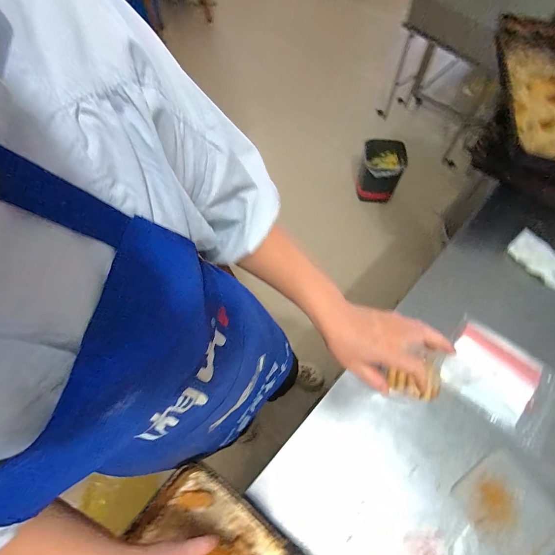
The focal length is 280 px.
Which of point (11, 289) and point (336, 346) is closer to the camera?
point (11, 289)

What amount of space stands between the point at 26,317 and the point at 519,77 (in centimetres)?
133.8

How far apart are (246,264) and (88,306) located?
0.741 ft

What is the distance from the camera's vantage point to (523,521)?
0.423 m

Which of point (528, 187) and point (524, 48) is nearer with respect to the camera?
point (528, 187)

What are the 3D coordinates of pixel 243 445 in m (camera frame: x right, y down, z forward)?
(-0.139, 0.719, 1.164)

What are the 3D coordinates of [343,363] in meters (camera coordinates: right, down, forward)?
(0.083, 0.107, 0.336)

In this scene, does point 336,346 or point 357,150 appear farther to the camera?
point 357,150

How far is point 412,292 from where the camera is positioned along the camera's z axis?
69.0cm

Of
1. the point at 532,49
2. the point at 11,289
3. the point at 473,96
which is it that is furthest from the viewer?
the point at 473,96

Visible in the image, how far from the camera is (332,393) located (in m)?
0.562

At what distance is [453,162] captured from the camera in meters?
1.820

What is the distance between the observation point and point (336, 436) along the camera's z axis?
52.9 cm

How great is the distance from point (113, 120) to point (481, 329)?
68.5 centimetres

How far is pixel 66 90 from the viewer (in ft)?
0.525

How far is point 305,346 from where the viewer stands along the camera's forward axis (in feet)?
4.079

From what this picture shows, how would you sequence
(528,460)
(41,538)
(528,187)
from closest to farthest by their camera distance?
(41,538) < (528,460) < (528,187)

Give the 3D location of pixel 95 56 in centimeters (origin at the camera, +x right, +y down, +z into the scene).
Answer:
(-9.3, -11.4, 16.4)

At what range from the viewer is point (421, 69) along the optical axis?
1.948 m

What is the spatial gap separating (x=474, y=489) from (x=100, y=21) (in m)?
0.729

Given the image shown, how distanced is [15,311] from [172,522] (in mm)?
501

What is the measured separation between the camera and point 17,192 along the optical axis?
0.494 feet

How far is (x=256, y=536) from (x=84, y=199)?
0.545 metres
